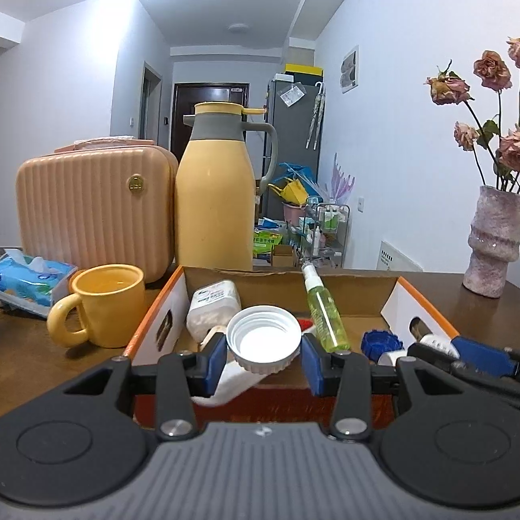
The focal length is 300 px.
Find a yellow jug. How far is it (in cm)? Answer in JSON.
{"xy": [216, 177], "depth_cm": 44.0}
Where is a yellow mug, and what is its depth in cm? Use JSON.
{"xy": [107, 297], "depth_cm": 30.3}
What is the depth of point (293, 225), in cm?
268.6
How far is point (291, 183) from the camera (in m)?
2.636
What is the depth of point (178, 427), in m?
0.059
